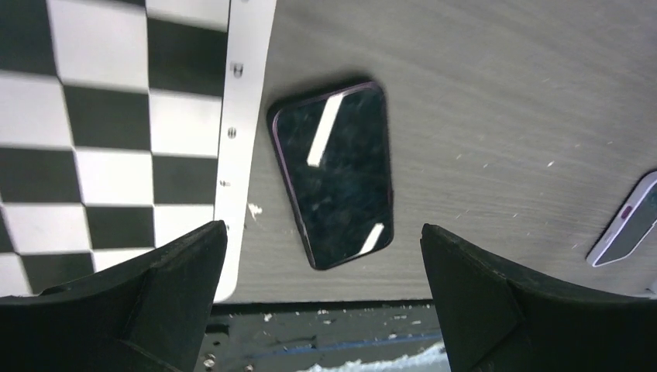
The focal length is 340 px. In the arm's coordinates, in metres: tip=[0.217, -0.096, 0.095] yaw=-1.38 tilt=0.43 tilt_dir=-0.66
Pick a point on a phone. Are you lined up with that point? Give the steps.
Phone: pixel (327, 123)
Where the gripper would land: (282, 151)
Gap right in the image: about 0.030 m
Gap up in the image: about 0.016 m
Image right, in the arm's axes = (cos(yaw), sin(yaw)) = (cos(-1.38), sin(-1.38)) = (0.190, -0.982)
Image up, in the arm's axes = (-sin(yaw), cos(yaw)) = (0.982, 0.190)
Move = gap right * image right + gap up * image up = 0.030 * (0.190, -0.982) + 0.016 * (0.982, 0.190) = (0.021, -0.026) m
Target = tip + move = (0.217, -0.096) + (0.021, -0.026) = (0.238, -0.122) m
Length of the move = sqrt(0.021^2 + (-0.026)^2) = 0.033 m
Lined up (within 0.02 m)? 0.033 >= 0.02, so no
